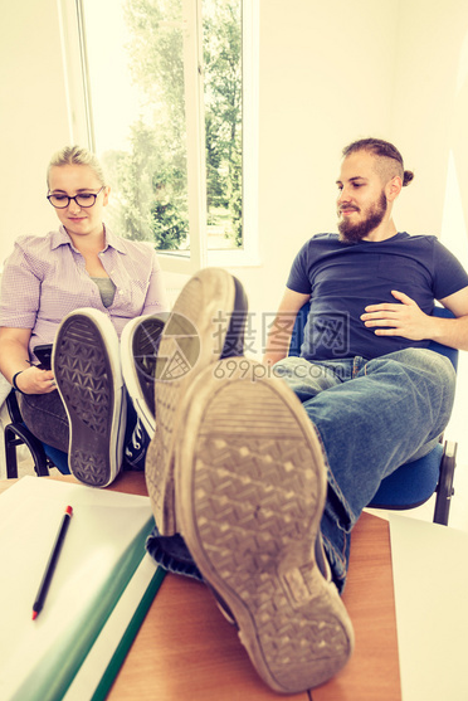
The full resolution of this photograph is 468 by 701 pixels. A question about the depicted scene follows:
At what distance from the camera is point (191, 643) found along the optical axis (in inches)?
23.1

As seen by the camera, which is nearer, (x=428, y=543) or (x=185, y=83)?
(x=428, y=543)

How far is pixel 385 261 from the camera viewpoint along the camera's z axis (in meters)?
1.45

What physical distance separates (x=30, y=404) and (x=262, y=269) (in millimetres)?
1912

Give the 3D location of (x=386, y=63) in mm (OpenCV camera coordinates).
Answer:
(900, -1689, 2517)

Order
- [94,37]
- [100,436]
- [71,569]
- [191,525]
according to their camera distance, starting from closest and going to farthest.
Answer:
[191,525], [71,569], [100,436], [94,37]

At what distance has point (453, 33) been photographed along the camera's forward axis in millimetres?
1941

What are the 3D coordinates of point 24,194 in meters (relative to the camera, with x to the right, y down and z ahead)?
(-1.28, -0.95, 2.64)

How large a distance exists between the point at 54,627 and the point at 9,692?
0.08m

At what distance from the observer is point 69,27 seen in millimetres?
2476

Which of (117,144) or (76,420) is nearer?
(76,420)

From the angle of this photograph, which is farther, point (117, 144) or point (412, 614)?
point (117, 144)

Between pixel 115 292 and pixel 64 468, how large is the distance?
57 cm

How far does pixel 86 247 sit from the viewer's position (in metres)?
1.44

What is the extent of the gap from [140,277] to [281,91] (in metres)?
1.76

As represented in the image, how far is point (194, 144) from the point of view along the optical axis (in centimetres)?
204

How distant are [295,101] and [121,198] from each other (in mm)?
1196

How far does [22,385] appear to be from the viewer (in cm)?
115

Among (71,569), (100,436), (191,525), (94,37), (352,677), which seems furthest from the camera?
(94,37)

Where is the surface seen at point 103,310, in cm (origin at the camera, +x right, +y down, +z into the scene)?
(-42, -13, 141)

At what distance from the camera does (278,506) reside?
0.45 meters

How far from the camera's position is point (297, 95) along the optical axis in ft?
8.35

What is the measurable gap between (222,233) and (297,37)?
1224 mm
